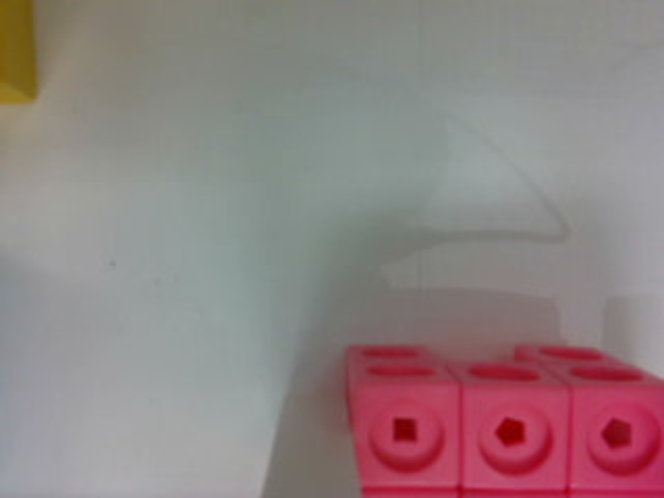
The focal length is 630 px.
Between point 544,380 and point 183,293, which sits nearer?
point 544,380

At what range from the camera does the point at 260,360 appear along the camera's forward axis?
0.497 feet

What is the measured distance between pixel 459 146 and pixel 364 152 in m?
0.02

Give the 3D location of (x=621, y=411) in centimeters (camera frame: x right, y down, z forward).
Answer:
(5.4, 3.1, 12.0)

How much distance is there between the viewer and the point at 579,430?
0.392 feet

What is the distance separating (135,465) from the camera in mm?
149

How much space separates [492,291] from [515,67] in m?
0.06

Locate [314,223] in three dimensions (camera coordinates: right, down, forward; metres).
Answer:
(-0.005, -0.006, 0.152)

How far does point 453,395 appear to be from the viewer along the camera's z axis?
0.383ft

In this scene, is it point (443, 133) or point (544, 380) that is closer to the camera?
point (544, 380)

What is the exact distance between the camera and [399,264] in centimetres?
15.4

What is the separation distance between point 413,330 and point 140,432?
0.225 ft

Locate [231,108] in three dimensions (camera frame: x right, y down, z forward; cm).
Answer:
(-2.4, -3.3, 15.0)

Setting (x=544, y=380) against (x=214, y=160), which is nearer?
(x=544, y=380)

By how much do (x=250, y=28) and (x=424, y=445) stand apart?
0.10 meters

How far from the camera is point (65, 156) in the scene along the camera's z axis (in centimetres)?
14.6

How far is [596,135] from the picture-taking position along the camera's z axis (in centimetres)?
15.8

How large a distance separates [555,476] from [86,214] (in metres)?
0.11

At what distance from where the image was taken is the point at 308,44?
0.15m

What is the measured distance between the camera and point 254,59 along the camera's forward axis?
150 mm
